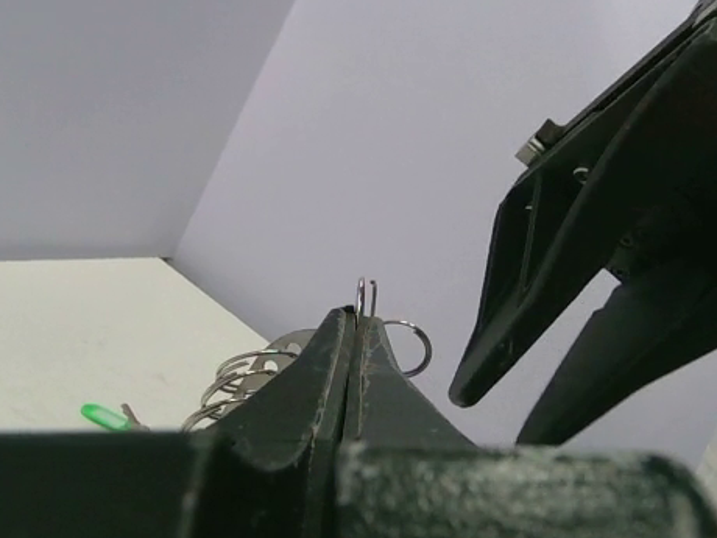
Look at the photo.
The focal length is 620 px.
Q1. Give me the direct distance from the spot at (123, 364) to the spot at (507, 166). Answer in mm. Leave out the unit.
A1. 530

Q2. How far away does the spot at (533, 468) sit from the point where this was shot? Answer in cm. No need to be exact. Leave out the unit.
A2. 3

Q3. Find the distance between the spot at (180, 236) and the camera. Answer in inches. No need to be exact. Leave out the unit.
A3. 40

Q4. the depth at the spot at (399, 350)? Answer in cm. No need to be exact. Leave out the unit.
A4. 88

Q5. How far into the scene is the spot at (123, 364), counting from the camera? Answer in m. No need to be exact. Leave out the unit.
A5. 0.68

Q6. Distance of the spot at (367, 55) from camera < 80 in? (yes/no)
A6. yes

